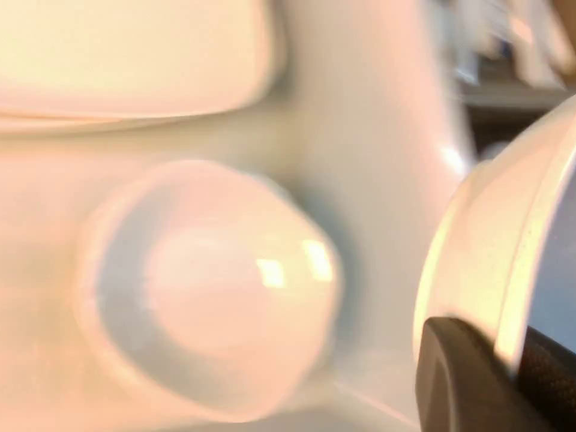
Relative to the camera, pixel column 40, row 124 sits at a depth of 12.1 in.
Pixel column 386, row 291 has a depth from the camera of 13.7 in.
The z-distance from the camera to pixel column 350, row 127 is 14.3 in.
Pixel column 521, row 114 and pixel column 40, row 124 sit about 12.1 in from each other.
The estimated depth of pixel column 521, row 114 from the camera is 14.8 in.
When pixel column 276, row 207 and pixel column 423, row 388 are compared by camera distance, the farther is pixel column 276, row 207.
